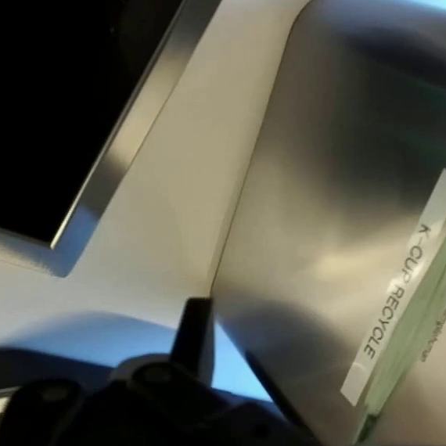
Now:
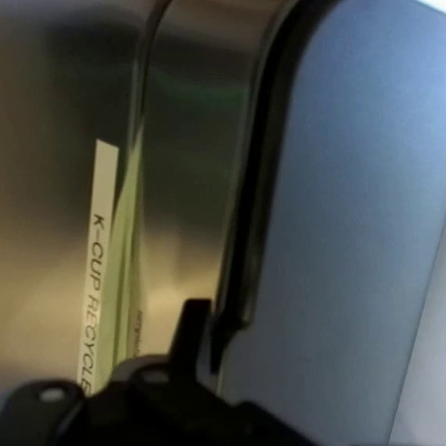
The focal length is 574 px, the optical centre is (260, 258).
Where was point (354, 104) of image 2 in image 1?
out of view
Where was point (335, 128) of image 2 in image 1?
out of view
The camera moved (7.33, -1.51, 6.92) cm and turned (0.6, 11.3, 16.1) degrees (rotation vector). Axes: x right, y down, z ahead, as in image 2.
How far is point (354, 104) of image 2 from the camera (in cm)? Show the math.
In image 1: out of view, so can't triangulate
Depth ≈ 16.4 cm
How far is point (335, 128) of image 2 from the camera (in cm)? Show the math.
In image 1: out of view, so can't triangulate
Depth ≈ 16.1 cm
